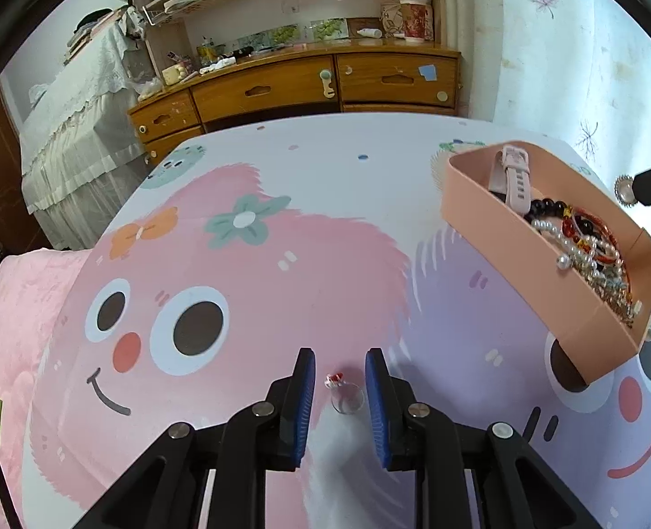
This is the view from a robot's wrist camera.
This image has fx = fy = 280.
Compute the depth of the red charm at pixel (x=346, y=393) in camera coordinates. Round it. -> 13 cm
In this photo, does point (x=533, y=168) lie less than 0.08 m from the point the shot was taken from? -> no
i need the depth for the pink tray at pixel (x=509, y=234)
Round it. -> 14 cm
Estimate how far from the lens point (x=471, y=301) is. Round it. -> 15 cm
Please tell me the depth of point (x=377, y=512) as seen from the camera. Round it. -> 9 cm
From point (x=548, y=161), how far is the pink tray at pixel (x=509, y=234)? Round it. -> 13 cm
